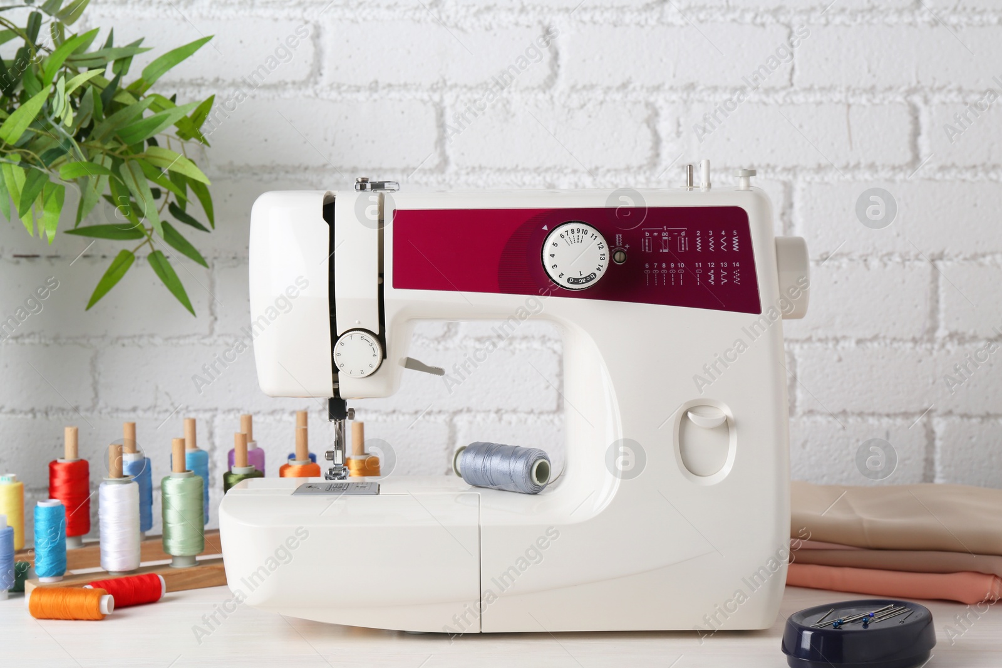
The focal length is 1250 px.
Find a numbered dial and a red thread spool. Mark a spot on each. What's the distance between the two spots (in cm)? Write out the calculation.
Numbered dial: at (575, 255), depth ≈ 76.5 cm
Red thread spool: at (72, 492), depth ≈ 90.3 cm
Gap in the image plane ≈ 39.2 cm
Depth gap = 90.3 − 76.5 = 13.8 cm
Straight-line distance = √(gap in the image plane² + depth gap²) = √(39.2² + 13.8²) = 41.6 cm
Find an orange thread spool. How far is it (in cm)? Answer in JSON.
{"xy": [70, 603], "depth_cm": 77.7}
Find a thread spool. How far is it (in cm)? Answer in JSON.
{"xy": [118, 517], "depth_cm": 85.0}
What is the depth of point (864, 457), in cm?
105.0
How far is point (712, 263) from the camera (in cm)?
77.6
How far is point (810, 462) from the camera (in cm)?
105.5
